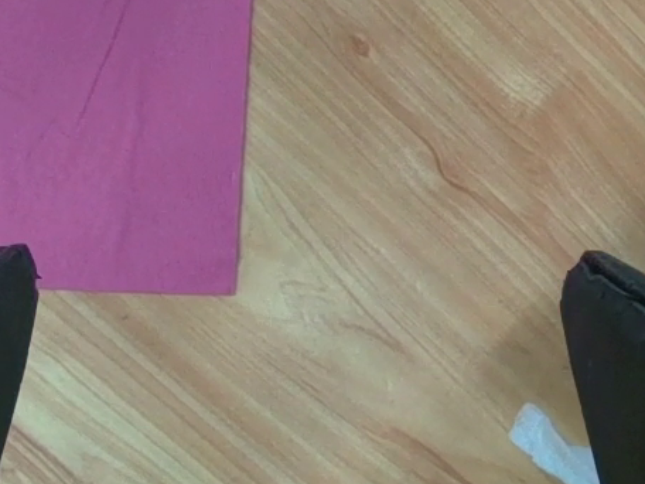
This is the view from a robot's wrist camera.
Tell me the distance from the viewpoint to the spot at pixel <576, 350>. around 5.8 inches
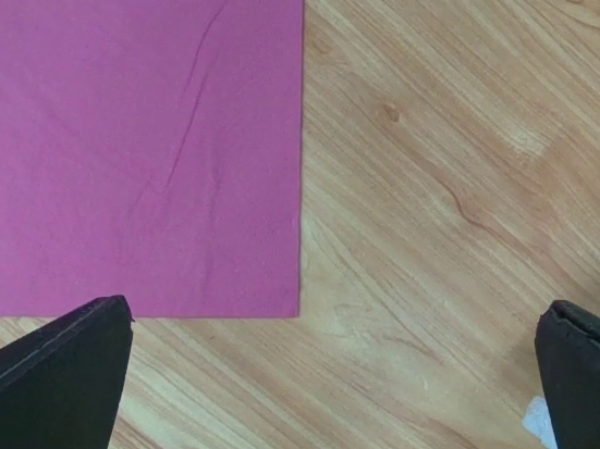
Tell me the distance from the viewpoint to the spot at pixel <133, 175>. around 12.9 inches
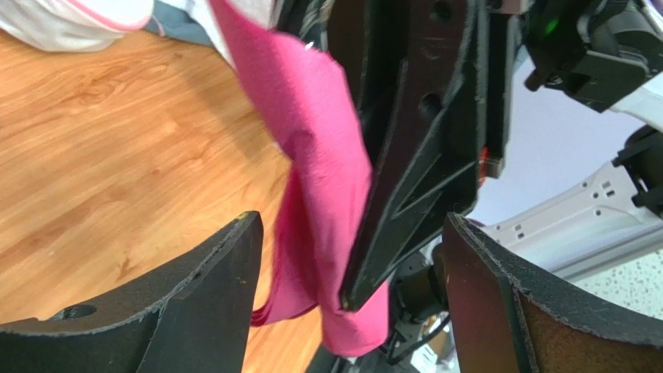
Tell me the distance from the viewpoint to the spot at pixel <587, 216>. around 18.8 inches
